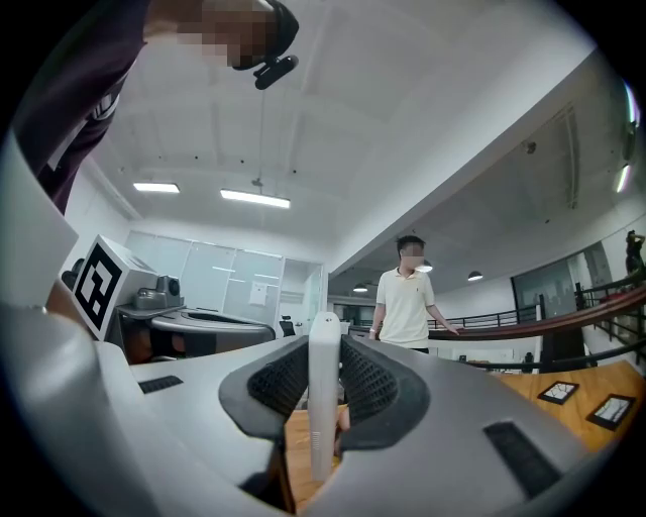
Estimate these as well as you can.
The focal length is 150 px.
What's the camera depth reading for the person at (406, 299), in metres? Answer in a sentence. Relative to the camera, the person at (406, 299) sits at a depth of 1.07m.
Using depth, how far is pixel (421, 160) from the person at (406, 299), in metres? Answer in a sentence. Between pixel (421, 160) and the person at (406, 299), the distance is 1.52m.
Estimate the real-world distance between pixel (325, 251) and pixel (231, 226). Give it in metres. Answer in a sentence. Pixel (231, 226) lies at a distance from pixel (325, 251) of about 2.49m.
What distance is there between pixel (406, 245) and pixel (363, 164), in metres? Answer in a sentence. The segment joining pixel (406, 245) and pixel (363, 164) has a length of 2.34m.
